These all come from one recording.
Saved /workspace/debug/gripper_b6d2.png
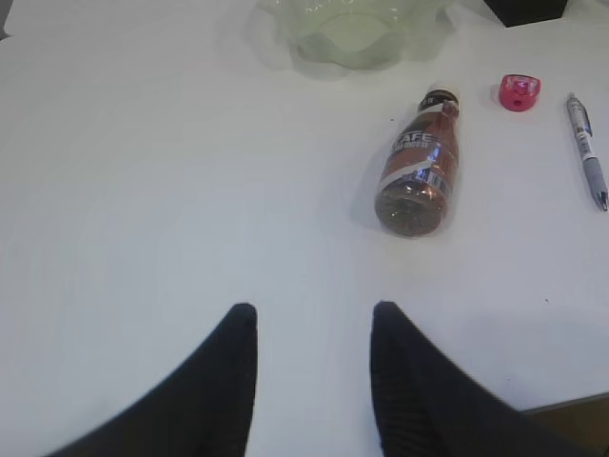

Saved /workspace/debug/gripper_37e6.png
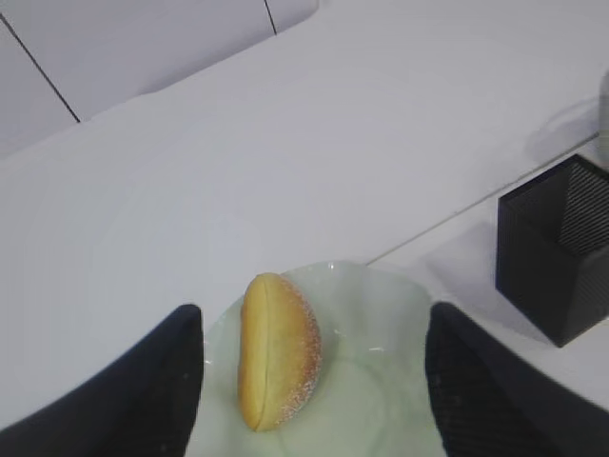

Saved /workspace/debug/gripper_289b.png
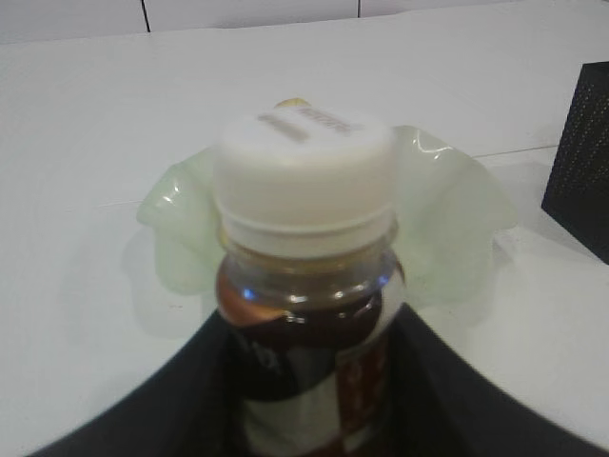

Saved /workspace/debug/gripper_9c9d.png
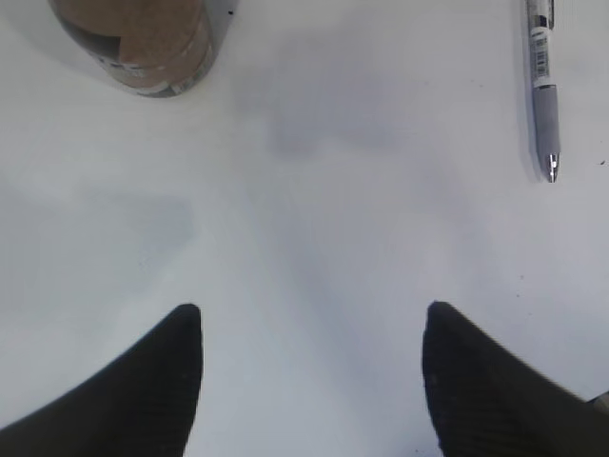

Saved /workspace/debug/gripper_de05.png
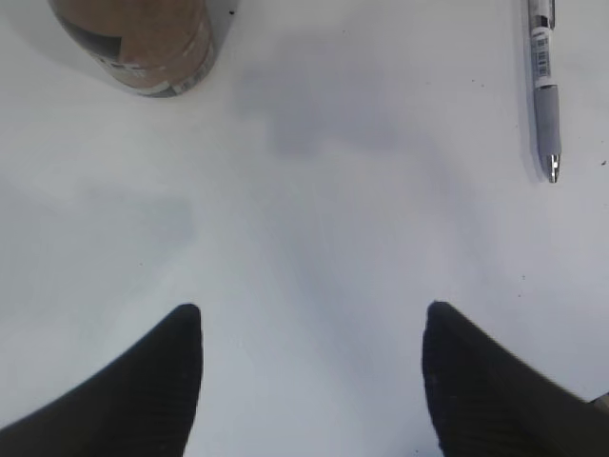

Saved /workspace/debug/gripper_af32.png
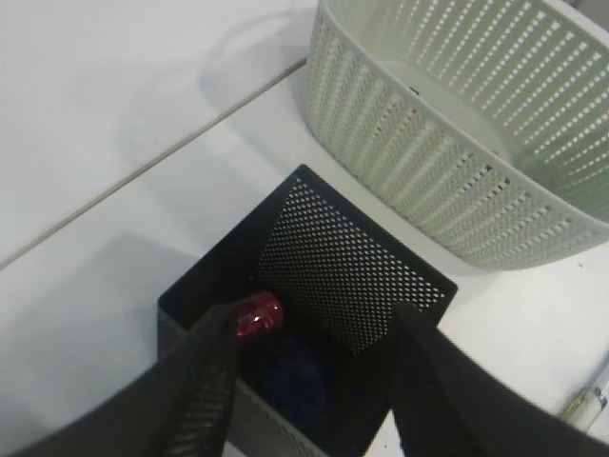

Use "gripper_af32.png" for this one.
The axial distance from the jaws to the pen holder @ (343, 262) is 6.9 cm.
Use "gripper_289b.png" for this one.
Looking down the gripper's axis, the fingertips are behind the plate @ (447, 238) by 16.9 cm.
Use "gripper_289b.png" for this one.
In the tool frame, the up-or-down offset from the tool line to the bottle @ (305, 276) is 2.9 cm up.
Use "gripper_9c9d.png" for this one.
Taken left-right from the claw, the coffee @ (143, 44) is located 6.5 cm left.
